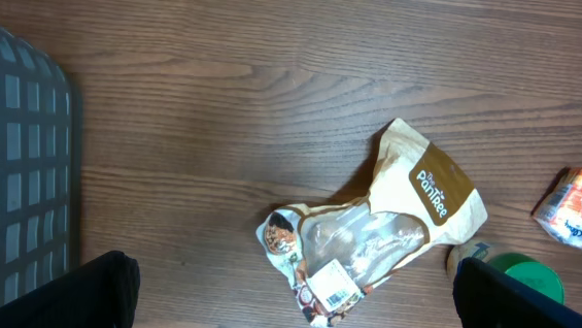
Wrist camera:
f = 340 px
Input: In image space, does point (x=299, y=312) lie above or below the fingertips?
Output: below
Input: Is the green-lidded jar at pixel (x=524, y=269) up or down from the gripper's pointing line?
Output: down
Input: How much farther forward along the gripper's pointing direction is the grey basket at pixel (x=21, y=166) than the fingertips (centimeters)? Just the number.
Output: 13.9
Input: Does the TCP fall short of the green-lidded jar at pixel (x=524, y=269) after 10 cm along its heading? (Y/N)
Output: Y
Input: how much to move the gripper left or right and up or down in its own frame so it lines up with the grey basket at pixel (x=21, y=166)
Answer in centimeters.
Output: 19.7 left, 4.1 down
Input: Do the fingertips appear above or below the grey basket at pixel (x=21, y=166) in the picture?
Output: below
